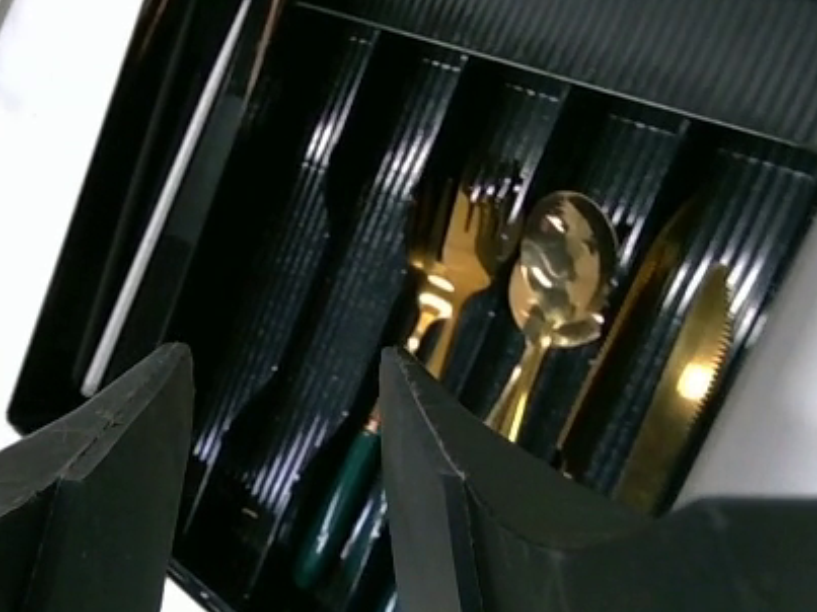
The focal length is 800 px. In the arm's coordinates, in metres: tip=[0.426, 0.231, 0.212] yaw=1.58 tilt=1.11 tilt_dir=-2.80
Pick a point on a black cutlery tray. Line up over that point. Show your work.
Black cutlery tray: pixel (645, 25)
Spot straight below the gripper: (565, 370)
Offset right in the image ≈ 0.036 m
Offset up in the image ≈ 0.128 m
Image right, in the arm's axes = (cos(yaw), sin(yaw)) = (cos(1.58), sin(1.58)) = (-0.009, 1.000)
Image up, in the arm's axes = (-sin(yaw), cos(yaw)) = (-1.000, -0.009)
Move = offset right × image right + offset up × image up = 0.036 × (-0.009, 1.000) + 0.128 × (-1.000, -0.009) = (-0.128, 0.035) m
Goal = tip + move = (0.426, 0.231) + (-0.128, 0.035) = (0.298, 0.266) m
Distance to move = √((-0.128)² + 0.035²) = 0.133 m
Lined up before moving (within 0.02 m)? 0.133 ≥ 0.02, so no
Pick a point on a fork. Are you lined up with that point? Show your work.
Fork: pixel (461, 246)
Spot straight below the gripper: (565, 370)
Offset right in the image ≈ -0.033 m
Offset up in the image ≈ 0.047 m
Image right, in the arm's axes = (cos(yaw), sin(yaw)) = (cos(1.58), sin(1.58)) = (-0.009, 1.000)
Image up, in the arm's axes = (-sin(yaw), cos(yaw)) = (-1.000, -0.009)
Move = offset right × image right + offset up × image up = -0.033 × (-0.009, 1.000) + 0.047 × (-1.000, -0.009) = (-0.047, -0.033) m
Goal = tip + move = (0.426, 0.231) + (-0.047, -0.033) = (0.379, 0.198) m
Distance to move = √((-0.047)² + (-0.033)²) = 0.057 m
Lined up (within 0.02 m)? 0.057 ≥ 0.02, so no
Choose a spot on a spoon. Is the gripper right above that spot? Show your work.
Spoon: pixel (560, 286)
Spot straight below the gripper: (565, 370)
Offset right in the image ≈ 0.007 m
Offset up in the image ≈ 0.028 m
Image right, in the arm's axes = (cos(yaw), sin(yaw)) = (cos(1.58), sin(1.58)) = (-0.009, 1.000)
Image up, in the arm's axes = (-sin(yaw), cos(yaw)) = (-1.000, -0.009)
Move = offset right × image right + offset up × image up = 0.007 × (-0.009, 1.000) + 0.028 × (-1.000, -0.009) = (-0.028, 0.007) m
Goal = tip + move = (0.426, 0.231) + (-0.028, 0.007) = (0.398, 0.238) m
Distance to move = √((-0.028)² + 0.007²) = 0.029 m
Lined up (within 0.02 m)? 0.029 ≥ 0.02, so no
